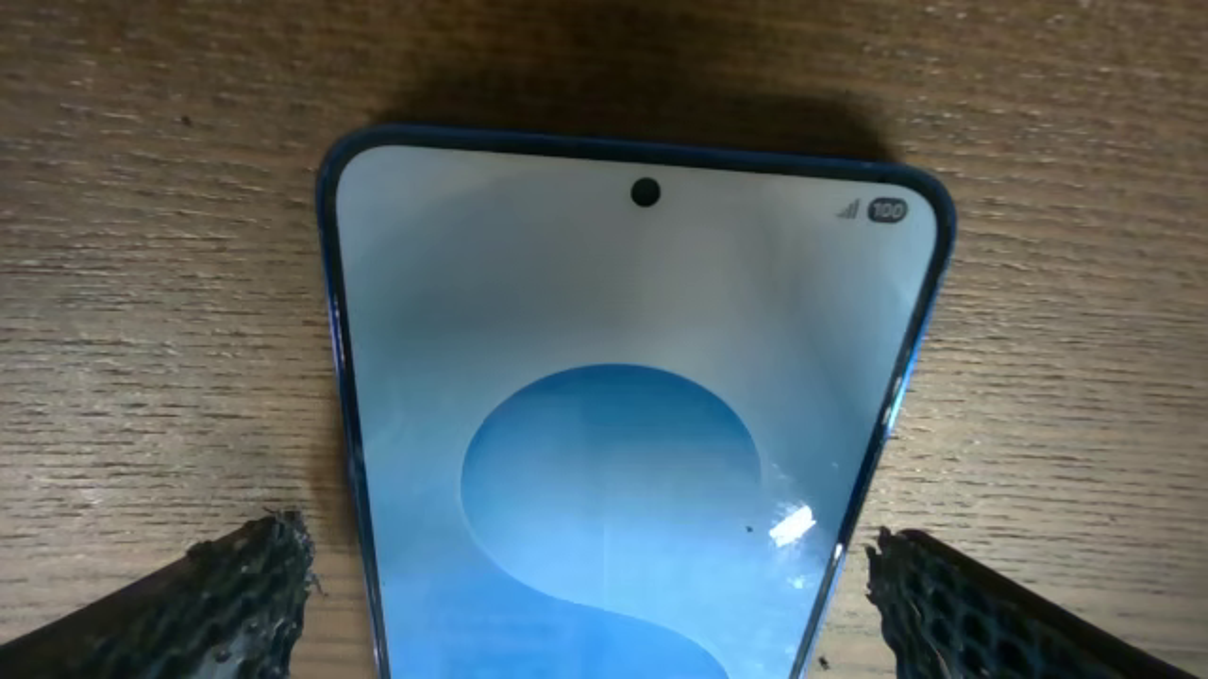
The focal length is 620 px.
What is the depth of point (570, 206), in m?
0.072
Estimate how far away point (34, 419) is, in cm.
9.2
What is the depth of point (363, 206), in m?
0.071
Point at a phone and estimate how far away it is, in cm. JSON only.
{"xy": [631, 310], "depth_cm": 7.8}
